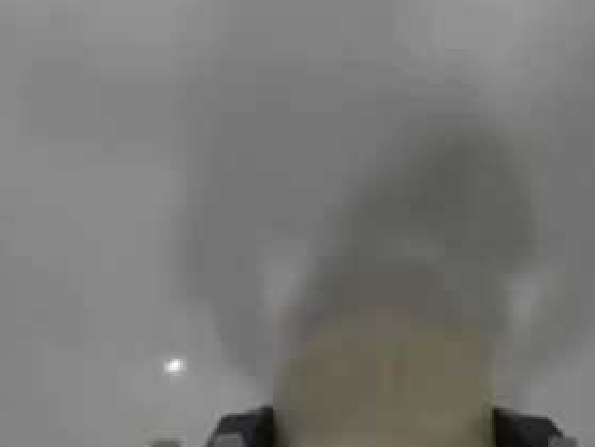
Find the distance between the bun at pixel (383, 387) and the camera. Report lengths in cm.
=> roughly 22.1 centimetres
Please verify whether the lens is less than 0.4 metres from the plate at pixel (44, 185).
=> yes
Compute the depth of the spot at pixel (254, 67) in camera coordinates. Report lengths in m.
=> roughly 0.240 metres
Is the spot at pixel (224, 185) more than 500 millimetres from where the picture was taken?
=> no
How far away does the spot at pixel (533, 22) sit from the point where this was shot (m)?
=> roughly 0.239 metres
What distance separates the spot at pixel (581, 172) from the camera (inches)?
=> roughly 9.4 inches
